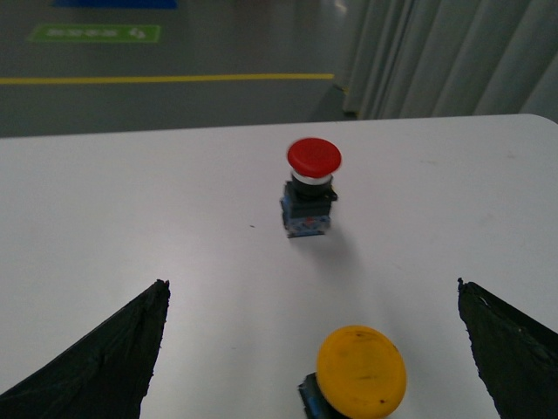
Query: So how far away from us is the white table at <130, 217> in this picture?
Result: 28.6cm.
Query: So how far away from us is the yellow button at <360, 369> in this picture?
Result: 14.3cm.
Query: So how far away from us is the red-capped switch at <312, 188> in this picture?
Result: 24.4cm.
Query: So how far away from us is the spot at <150, 337> in this picture?
Result: 8.8cm.
Query: So how far away from us is the spot at <251, 287> in this picture?
Result: 25.1cm.
Query: So how far away from us is the spot at <217, 184> in this picture?
Result: 31.7cm.
Query: Is the spot at <70, 247> or the spot at <219, 350> the nearer one?
Result: The spot at <219, 350>.
Query: Range to the spot at <541, 198>?
Result: 33.5cm.
